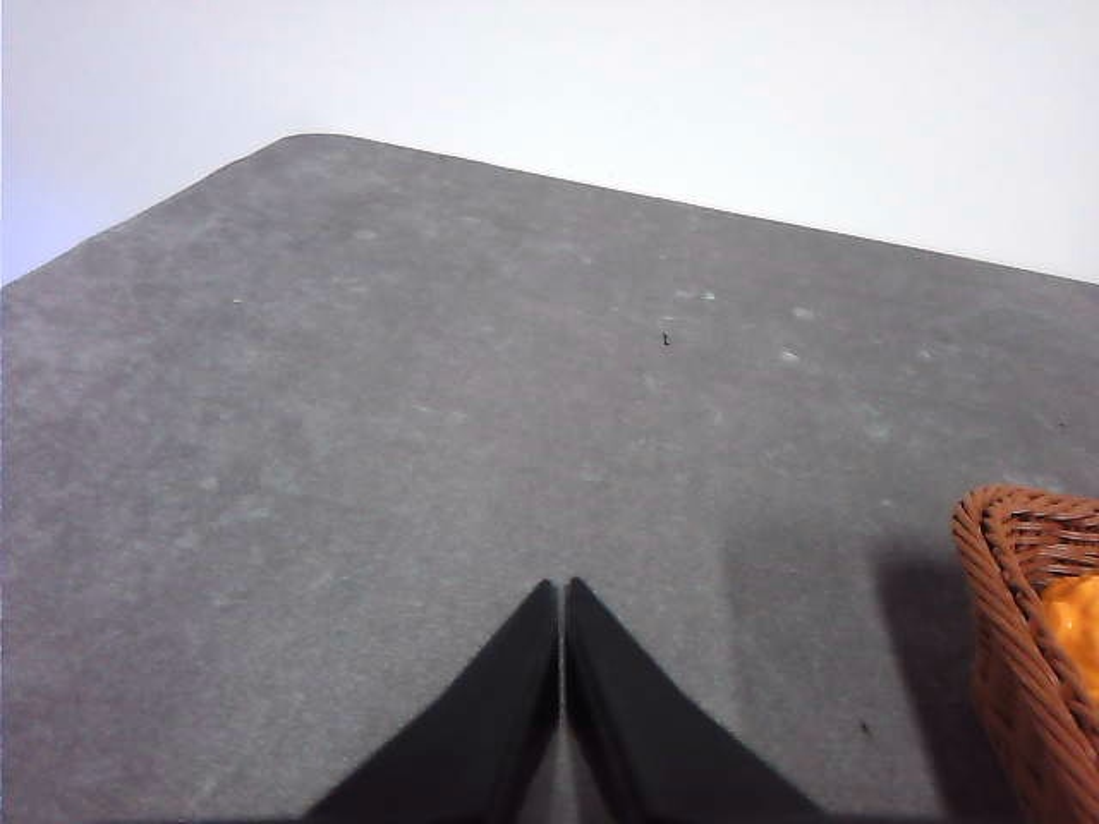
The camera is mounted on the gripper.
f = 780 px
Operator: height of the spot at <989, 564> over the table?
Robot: Approximately 6.7cm.
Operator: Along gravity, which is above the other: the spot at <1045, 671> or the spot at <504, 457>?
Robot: The spot at <1045, 671>.
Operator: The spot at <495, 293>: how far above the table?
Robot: Approximately 0.0cm.
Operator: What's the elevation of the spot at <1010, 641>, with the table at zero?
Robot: Approximately 6.4cm.
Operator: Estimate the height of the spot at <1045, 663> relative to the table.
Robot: Approximately 6.8cm.
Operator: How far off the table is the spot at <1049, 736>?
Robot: Approximately 6.3cm.
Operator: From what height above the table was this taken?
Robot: Approximately 21.5cm.
